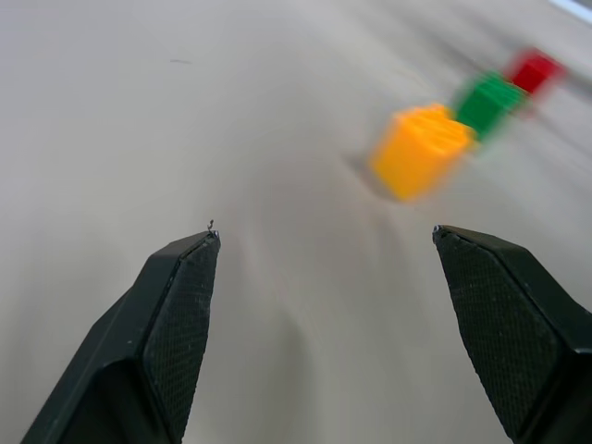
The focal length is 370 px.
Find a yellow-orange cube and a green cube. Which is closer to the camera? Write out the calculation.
Yellow-orange cube: at (422, 143), depth ≈ 17.7 cm
Green cube: at (482, 110), depth ≈ 22.4 cm
Compare the depths: 17.7 < 22.4
Closer: yellow-orange cube
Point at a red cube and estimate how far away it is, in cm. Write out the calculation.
Pixel: (533, 68)
Edges: (516, 59), (547, 82)
Apparent size = sqrt((547 - 516)^2 + (82 - 59)^2) = 39 px
Actual size ≈ 2.8 cm
Depth = focal length * actual size / apparent size = 370 * 2.8 / 39 = 26.6 cm
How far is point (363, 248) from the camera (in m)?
0.181
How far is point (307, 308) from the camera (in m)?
0.155
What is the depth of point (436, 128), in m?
0.183
